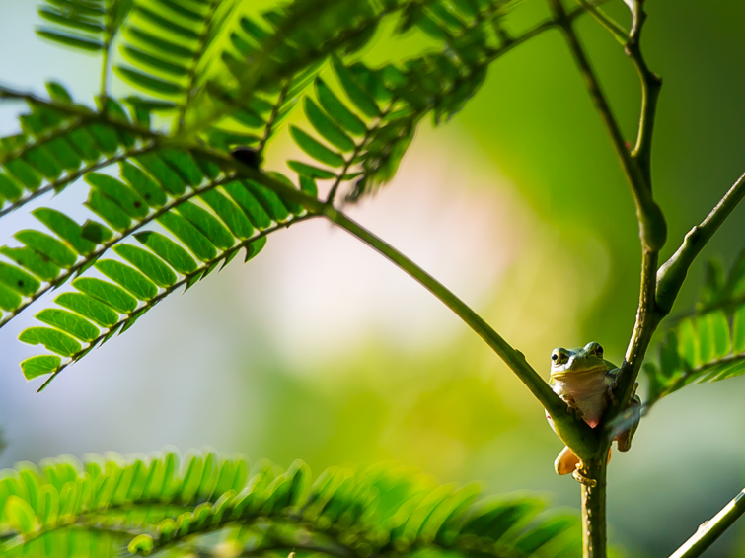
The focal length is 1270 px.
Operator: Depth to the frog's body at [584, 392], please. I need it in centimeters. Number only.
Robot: 29.7
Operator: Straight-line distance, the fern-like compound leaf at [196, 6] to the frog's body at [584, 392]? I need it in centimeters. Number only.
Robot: 12.2
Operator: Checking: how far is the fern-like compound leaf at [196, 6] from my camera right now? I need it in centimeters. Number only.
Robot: 24.5
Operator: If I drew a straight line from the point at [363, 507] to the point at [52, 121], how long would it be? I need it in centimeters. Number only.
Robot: 15.3
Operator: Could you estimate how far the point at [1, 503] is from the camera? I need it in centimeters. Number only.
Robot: 35.1
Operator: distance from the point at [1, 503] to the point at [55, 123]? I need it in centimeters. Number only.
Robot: 15.3
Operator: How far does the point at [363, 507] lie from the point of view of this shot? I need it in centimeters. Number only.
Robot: 35.2
